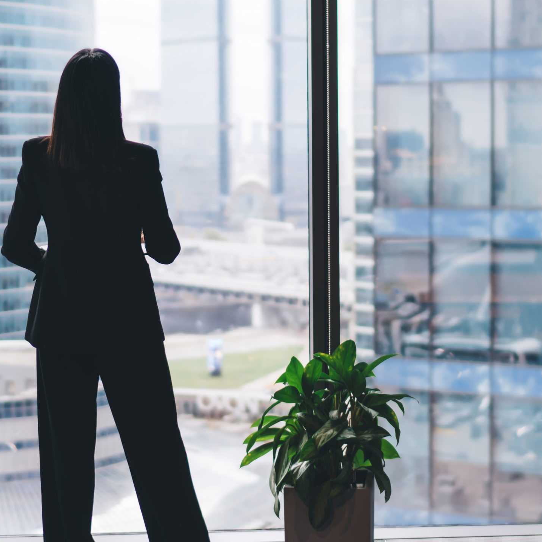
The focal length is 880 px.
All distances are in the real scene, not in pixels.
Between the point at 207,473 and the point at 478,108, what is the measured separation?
5.35ft

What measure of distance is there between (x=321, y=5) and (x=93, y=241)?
125 cm

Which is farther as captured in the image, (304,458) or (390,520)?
(390,520)

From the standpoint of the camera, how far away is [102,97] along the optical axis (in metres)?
2.40

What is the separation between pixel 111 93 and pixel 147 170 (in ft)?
0.77

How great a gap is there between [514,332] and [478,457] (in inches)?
18.8

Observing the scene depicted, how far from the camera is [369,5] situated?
314 centimetres

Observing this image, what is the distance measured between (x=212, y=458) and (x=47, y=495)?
0.77m

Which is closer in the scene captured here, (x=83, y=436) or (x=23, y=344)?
(x=83, y=436)

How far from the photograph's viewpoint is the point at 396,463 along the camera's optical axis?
3283 millimetres

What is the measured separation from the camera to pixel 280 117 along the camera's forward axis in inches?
122

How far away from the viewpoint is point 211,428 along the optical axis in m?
3.15

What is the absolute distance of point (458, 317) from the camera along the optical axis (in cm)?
329

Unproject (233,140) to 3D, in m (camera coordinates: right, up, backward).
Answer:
(-0.13, 0.45, -3.08)

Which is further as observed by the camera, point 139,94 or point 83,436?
point 139,94

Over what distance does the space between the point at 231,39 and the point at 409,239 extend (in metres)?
0.96

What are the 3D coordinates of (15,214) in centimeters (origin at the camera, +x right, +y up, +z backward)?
(-74, 16, -251)

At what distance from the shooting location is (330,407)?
2828 mm

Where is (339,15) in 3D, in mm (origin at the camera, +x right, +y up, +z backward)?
(240, 897, -3115)

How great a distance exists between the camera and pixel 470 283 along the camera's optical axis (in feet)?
10.7

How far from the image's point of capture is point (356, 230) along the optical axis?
10.5 ft
